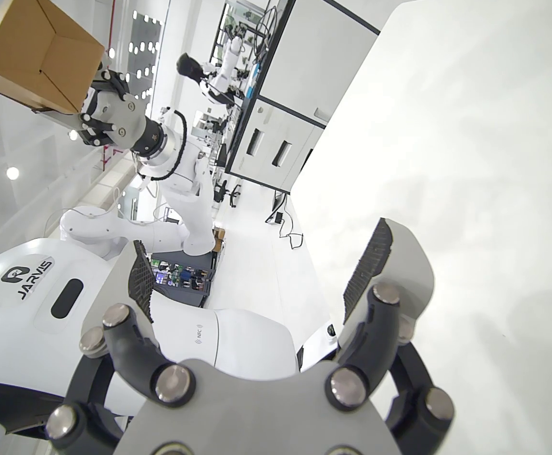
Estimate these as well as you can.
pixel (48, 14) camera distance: 6.8in.
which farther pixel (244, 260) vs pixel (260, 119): Pixel (244, 260).
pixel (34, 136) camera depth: 142.6in.
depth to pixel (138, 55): 206.7in.
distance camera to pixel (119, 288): 3.4in.
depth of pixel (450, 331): 10.7in.
